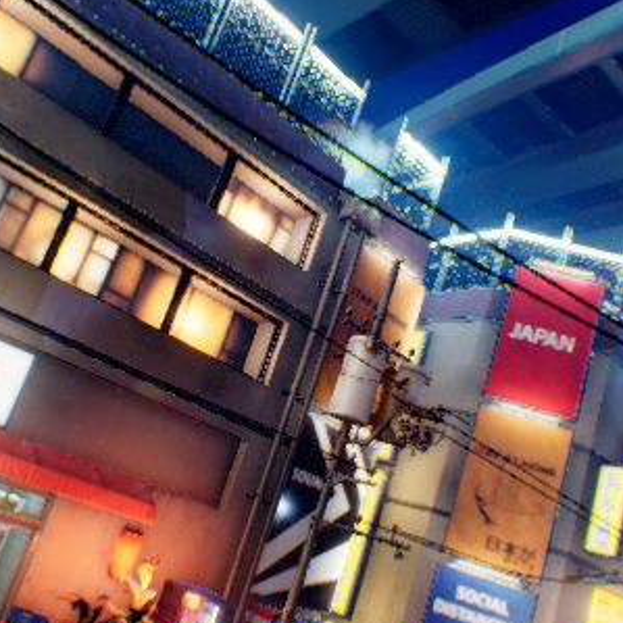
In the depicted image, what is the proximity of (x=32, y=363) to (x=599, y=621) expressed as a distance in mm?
17673

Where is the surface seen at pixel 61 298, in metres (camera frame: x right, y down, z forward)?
(-4.78, -0.20, 12.34)

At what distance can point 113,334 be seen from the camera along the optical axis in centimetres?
1298

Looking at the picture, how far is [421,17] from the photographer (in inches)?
1163

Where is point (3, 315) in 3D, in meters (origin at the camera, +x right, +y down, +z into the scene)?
(-5.59, 0.10, 11.61)

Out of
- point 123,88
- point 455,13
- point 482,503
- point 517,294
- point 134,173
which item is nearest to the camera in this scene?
point 134,173

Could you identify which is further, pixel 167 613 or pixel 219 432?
pixel 219 432

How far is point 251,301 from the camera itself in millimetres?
15347

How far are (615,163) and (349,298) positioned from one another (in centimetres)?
1904

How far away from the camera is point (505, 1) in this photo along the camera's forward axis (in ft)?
92.4

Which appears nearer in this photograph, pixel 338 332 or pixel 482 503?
pixel 338 332

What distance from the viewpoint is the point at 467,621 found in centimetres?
1774

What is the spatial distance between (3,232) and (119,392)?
153 inches

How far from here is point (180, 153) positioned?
15.5 metres

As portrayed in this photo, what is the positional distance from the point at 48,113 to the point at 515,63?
24.9 m

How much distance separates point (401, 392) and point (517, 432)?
745 cm

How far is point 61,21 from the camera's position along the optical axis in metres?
12.9

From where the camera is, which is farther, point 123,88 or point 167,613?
point 123,88

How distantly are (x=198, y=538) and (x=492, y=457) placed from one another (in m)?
9.25

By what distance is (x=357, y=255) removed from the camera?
17.1 m

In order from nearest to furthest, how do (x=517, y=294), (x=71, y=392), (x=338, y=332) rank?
(x=71, y=392), (x=338, y=332), (x=517, y=294)

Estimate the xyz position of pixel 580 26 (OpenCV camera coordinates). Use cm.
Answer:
(1089, -1159, 2931)

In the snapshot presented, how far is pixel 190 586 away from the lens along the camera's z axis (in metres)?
13.3
